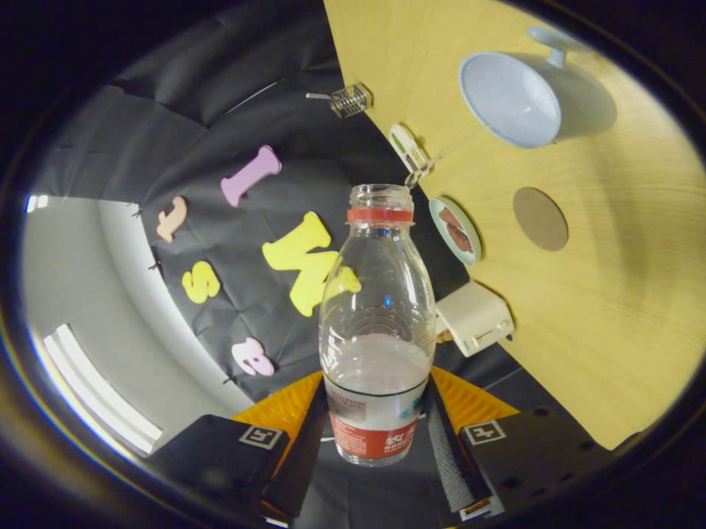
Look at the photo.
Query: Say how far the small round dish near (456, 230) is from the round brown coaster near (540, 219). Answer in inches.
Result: 10.7 inches.
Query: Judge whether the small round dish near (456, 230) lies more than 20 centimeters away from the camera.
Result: Yes.
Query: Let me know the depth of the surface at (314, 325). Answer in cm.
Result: 86.3 centimeters.
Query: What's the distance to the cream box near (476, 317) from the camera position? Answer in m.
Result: 0.462 meters.
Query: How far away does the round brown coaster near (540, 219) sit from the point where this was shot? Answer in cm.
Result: 22.5 centimeters.
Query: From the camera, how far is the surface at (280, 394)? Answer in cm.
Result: 10.3 centimeters.
